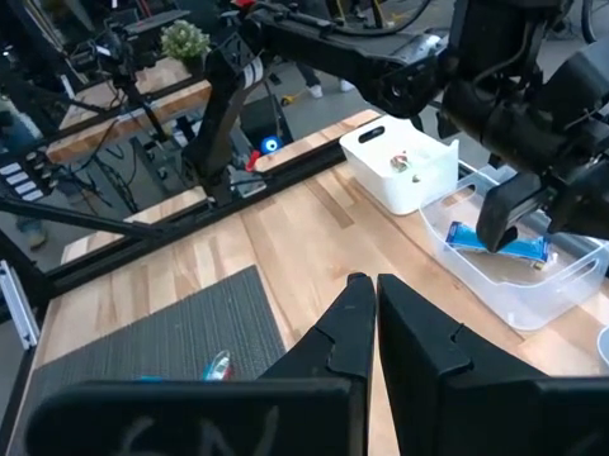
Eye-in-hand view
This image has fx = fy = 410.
The depth gap between point (x=577, y=351) and the farther point (x=188, y=318) is 23.9 centimeters.
Between point (x=555, y=161) and point (x=212, y=247), the lens is nearest to point (x=555, y=161).
Of point (x=529, y=22) and point (x=122, y=324), the lower depth value goes to point (x=529, y=22).
From the lens, point (x=78, y=335) is about 68.2 centimeters away.
As the crow flies, point (x=78, y=335) to point (x=212, y=247) is 24.6 centimeters.
